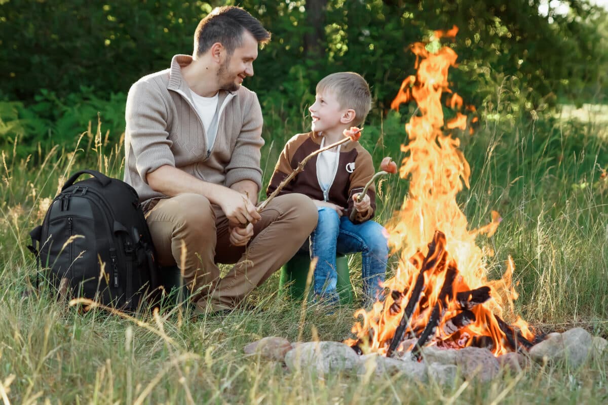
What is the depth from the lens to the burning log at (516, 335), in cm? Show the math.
Opposite edges: (494, 315), (531, 347)
Actual span across the line of sight ~ 20.0 cm
Span in pixels = sqrt((531 - 494)**2 + (347 - 315)**2) = 49 px
Focal length ~ 730 px
Distance = focal length * actual span / span in pixels = 730 * 20.0 / 49 = 298.0 cm
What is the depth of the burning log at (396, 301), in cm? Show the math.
Opposite edges: (397, 290), (395, 313)
Actual span across the line of sight ~ 9.3 cm
Span in pixels = sqrt((397 - 395)**2 + (313 - 290)**2) = 23 px
Distance = focal length * actual span / span in pixels = 730 * 9.3 / 23 = 295.2 cm
